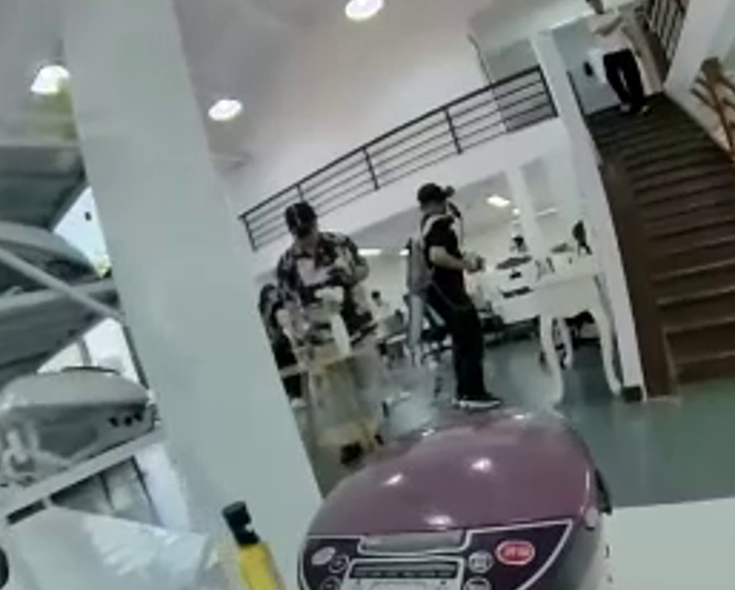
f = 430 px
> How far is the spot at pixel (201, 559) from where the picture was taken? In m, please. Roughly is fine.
1.0 m
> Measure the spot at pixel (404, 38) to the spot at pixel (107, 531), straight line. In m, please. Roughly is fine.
7.4 m
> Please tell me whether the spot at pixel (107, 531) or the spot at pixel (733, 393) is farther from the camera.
the spot at pixel (733, 393)
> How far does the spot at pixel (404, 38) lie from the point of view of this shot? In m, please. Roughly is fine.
6.6 m
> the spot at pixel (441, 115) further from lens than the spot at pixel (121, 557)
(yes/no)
yes
